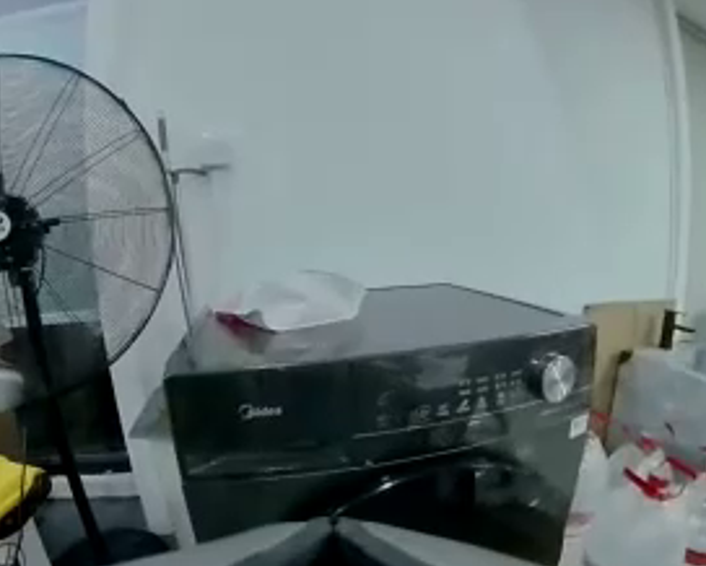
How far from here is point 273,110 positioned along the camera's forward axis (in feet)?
3.694

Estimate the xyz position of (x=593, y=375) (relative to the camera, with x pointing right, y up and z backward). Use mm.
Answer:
(369, -134, -541)

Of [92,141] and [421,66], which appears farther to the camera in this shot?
[421,66]

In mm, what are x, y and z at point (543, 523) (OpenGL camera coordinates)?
(301, -364, -509)

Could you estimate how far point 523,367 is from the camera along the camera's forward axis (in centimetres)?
49.2

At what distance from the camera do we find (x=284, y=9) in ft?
3.600

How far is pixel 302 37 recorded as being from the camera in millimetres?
1122

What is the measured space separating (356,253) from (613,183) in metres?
1.154

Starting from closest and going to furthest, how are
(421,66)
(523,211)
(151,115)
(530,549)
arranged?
(530,549) < (151,115) < (421,66) < (523,211)

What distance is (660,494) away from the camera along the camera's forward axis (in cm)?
73.8

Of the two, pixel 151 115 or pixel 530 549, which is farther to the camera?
pixel 151 115

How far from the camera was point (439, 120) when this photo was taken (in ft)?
4.125

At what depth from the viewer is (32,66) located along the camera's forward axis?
0.695 m

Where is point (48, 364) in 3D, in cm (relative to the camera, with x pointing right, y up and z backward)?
(-78.7, -19.4, -83.9)

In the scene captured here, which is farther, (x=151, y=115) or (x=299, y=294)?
(x=151, y=115)

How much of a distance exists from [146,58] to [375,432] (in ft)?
3.937

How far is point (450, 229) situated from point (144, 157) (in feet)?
3.128

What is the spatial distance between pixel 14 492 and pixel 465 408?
2.944 feet

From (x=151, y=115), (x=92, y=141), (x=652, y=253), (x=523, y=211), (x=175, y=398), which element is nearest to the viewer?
(x=175, y=398)

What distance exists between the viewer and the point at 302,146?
1.158m

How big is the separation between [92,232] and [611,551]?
1.580 meters

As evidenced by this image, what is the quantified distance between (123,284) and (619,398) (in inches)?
76.27

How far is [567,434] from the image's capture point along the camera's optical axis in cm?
53.4
